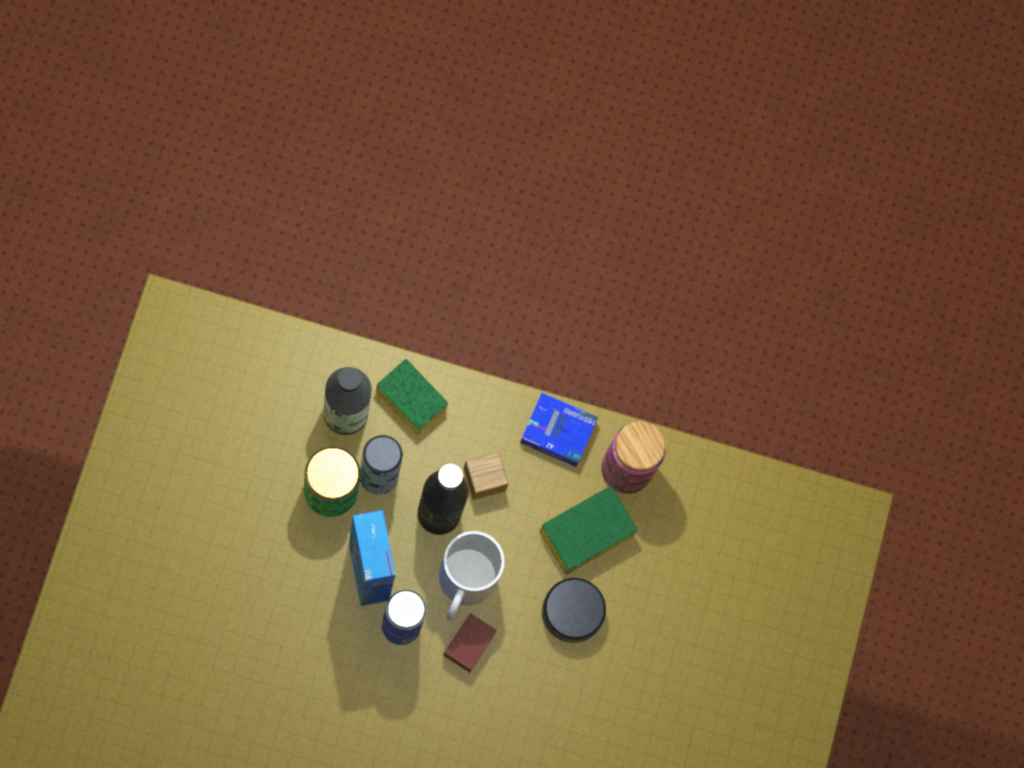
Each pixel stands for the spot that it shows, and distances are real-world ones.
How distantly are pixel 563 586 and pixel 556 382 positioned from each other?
0.837 metres

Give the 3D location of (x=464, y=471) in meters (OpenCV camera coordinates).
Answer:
(-0.065, 0.120, 3.485)

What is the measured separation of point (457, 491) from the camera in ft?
10.799

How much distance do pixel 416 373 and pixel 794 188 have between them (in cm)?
110.4

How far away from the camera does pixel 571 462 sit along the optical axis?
348.9cm

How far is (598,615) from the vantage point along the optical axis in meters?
3.418

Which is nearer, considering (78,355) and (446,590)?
(446,590)

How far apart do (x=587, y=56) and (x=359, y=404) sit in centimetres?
121.8

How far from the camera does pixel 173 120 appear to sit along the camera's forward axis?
14.014ft

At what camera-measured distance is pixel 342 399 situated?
10.972 ft

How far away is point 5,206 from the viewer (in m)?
4.206

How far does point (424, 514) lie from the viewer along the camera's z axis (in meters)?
3.391

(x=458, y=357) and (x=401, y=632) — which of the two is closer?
(x=401, y=632)

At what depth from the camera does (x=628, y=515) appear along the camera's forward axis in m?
3.453

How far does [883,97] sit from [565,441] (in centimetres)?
122.2

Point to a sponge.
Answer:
(588,530)

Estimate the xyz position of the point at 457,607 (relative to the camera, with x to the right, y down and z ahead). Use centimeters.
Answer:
(-7.2, 29.4, 334.6)

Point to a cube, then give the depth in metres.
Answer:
(485, 475), 3.441 metres
